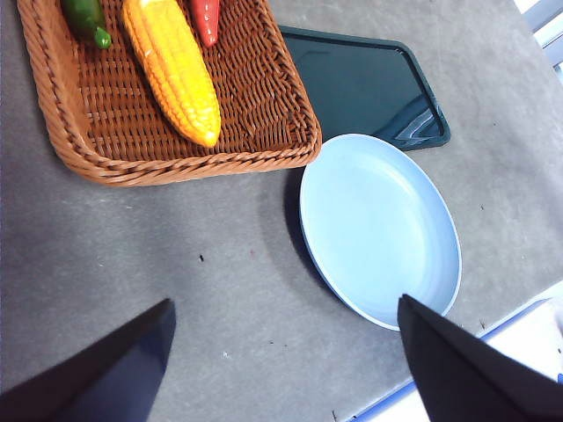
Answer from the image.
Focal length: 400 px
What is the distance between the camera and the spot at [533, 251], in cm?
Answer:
Roughly 55.9 centimetres.
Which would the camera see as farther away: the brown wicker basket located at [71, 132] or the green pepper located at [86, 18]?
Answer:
Probably the green pepper.
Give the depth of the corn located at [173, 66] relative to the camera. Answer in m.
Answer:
Looks like 0.294 metres.
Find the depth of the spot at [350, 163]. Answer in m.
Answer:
Estimated at 0.423 metres.
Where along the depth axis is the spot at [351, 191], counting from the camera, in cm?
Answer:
About 41.2 centimetres.
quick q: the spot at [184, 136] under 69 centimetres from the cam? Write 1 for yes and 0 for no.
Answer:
1
